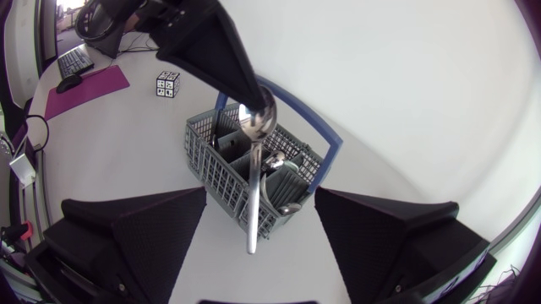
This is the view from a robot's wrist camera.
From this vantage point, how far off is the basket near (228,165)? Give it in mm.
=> 261 mm.
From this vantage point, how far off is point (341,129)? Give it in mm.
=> 696 mm.
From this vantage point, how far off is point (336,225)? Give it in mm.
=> 88 mm.
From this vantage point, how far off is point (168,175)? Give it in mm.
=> 348 mm.
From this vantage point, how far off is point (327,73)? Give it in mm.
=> 669 mm.
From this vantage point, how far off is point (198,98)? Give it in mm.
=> 571 mm.
